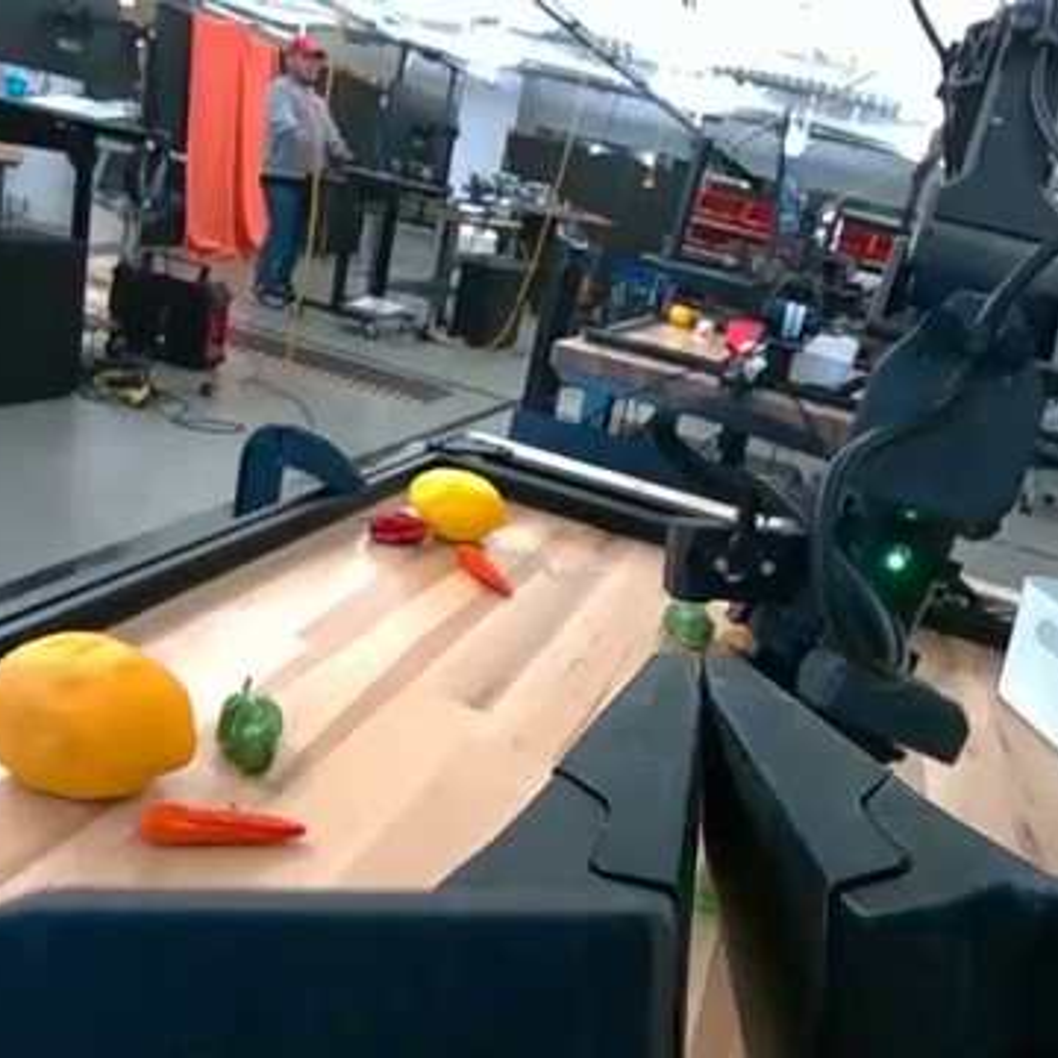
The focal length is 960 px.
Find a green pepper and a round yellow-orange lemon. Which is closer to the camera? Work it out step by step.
Green pepper: pixel (248, 715), depth ≈ 38.9 cm
Round yellow-orange lemon: pixel (86, 706), depth ≈ 33.1 cm
Depths: 33.1 < 38.9
Closer: round yellow-orange lemon
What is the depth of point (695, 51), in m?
4.617
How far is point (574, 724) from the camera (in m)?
0.482
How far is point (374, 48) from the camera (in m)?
4.826
